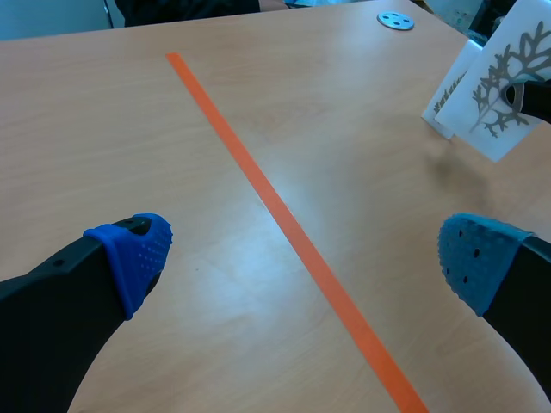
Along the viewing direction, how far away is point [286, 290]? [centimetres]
About 30.3 cm from the camera.
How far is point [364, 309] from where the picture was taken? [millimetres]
Close to 303 mm.
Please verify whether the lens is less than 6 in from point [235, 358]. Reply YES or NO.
NO
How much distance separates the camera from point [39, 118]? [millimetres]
Point [39, 118] sits about 388 mm away.
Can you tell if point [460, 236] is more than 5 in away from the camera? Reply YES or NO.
NO
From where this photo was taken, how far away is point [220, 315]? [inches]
About 11.1 in.
